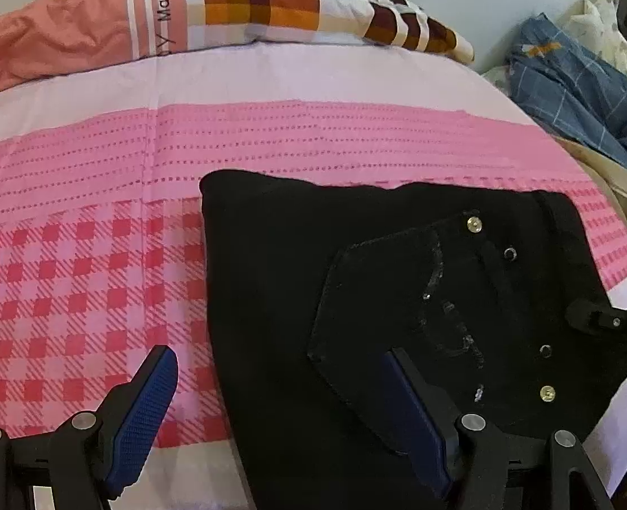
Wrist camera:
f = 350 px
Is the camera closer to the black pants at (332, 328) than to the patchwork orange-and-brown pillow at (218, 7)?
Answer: Yes
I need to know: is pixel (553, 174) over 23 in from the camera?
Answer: No
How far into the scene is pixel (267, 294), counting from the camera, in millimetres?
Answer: 162 mm
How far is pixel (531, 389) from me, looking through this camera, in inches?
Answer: 6.0 in
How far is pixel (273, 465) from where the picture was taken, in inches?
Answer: 4.7 in
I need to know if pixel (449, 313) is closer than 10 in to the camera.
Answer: Yes
